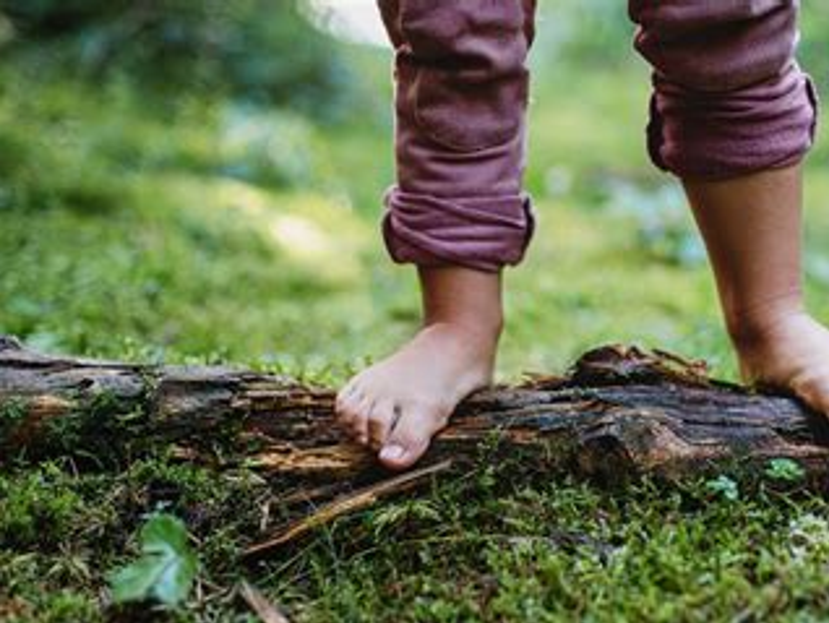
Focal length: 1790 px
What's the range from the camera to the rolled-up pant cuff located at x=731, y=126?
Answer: Around 111.3 centimeters.
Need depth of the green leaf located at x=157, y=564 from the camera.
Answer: Around 93.5 centimeters.
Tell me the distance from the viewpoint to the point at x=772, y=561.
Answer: Around 95.9 centimeters.
